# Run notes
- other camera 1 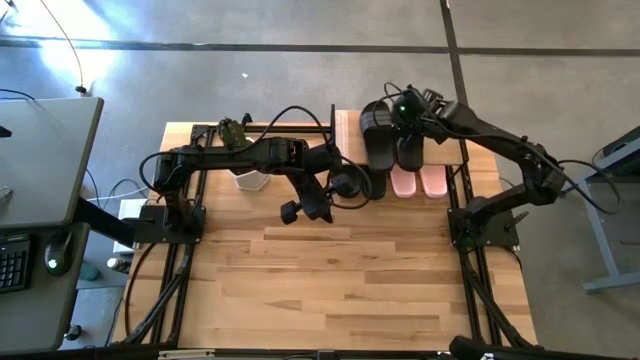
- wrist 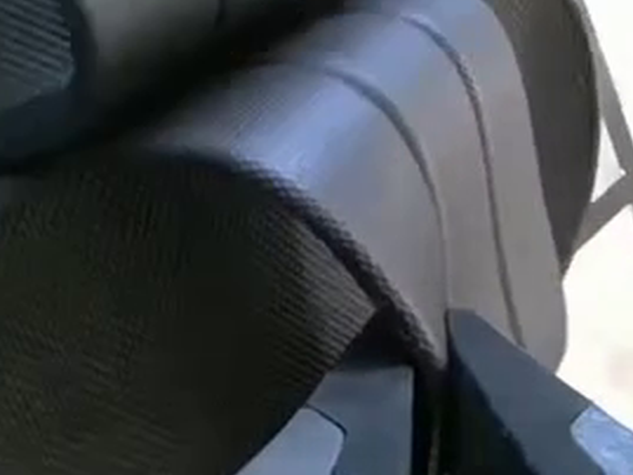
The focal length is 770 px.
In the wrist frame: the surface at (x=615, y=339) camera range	201 cm
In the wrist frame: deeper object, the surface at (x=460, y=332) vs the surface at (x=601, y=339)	The surface at (x=601, y=339)
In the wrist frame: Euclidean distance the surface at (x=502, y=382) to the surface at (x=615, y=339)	209 cm
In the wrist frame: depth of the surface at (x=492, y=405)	8 cm
